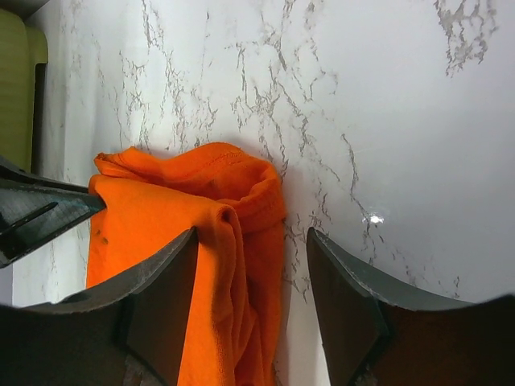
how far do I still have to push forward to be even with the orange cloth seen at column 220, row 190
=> approx. 3.5 centimeters
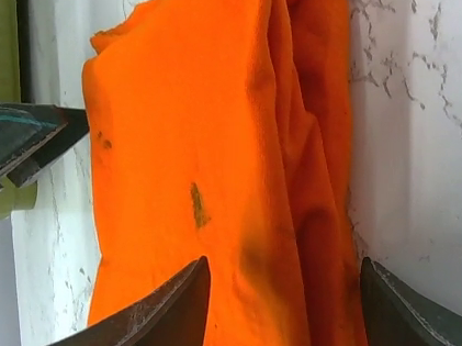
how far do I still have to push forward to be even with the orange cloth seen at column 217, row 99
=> approx. 5.6 centimeters
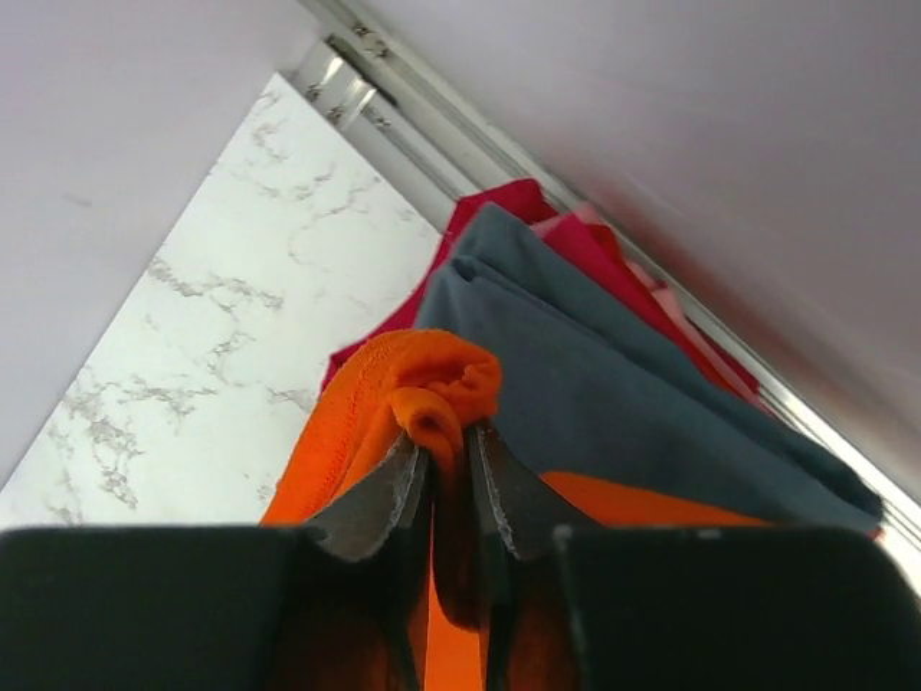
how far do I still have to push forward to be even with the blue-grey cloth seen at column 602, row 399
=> approx. 5.1 centimeters
